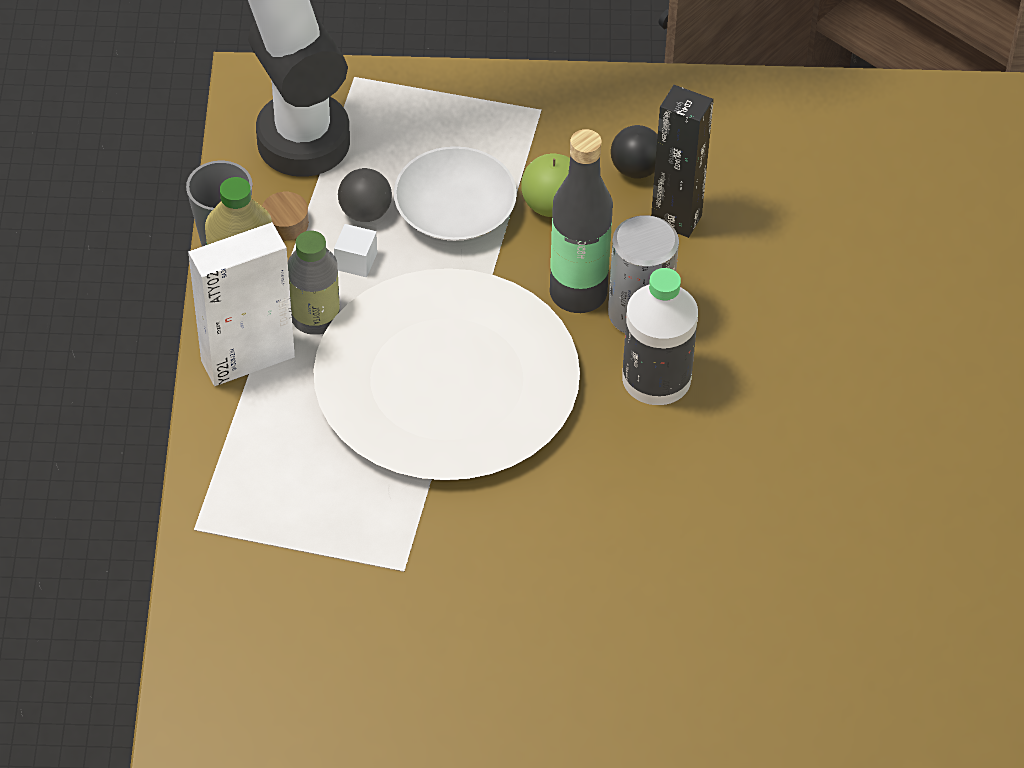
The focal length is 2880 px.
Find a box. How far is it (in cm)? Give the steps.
Pixel: (242, 303)
Edges: (195, 310), (289, 298)
Span in pixels = √((289 - 195)² + (310 - 298)²) = 95 px
Real span ≈ 9.4 cm
Depth = focal length × real span / span in pixels = 2880 × 9.4 / 95 = 285.0 cm
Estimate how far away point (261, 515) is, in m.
2.81
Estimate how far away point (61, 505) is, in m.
3.90
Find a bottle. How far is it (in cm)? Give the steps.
Pixel: (581, 230)
Edges: (552, 219), (611, 222)
Span in pixels = √((611 - 552)² + (222 - 219)²) = 59 px
Real span ≈ 5.9 cm
Depth = focal length × real span / span in pixels = 2880 × 5.9 / 59 = 288.0 cm
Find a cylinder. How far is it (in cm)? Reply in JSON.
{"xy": [288, 214], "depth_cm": 301.1}
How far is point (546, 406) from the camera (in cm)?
287.8
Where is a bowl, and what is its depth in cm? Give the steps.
Pixel: (455, 193)
Edges: (394, 193), (516, 193)
Span in pixels = 516 - 394 = 122 px
Real span ≈ 12.8 cm
Depth = focal length × real span / span in pixels = 2880 × 12.8 / 122 = 302.2 cm
